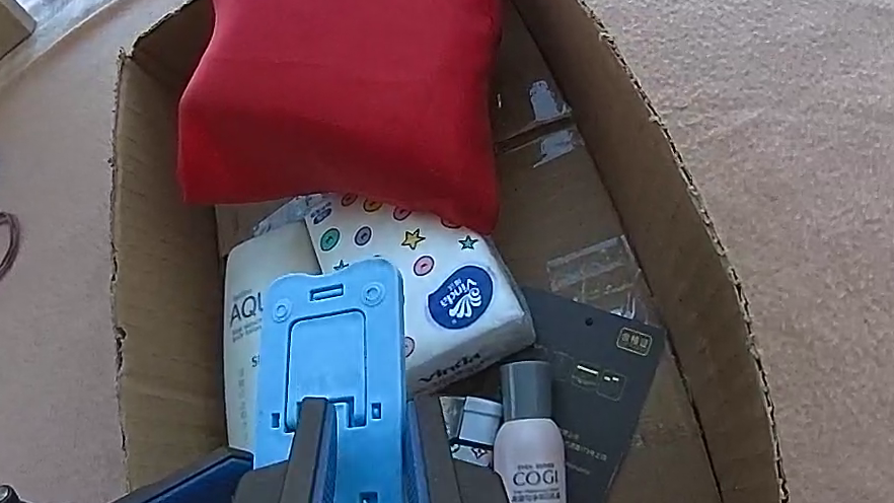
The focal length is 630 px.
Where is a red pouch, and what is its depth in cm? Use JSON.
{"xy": [345, 70], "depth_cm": 18.0}
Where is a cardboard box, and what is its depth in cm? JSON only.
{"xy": [598, 194], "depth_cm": 20.4}
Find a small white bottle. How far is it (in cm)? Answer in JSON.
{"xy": [530, 469], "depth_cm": 15.9}
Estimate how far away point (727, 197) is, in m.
0.19
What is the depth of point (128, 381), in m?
0.19
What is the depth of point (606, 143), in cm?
18.8
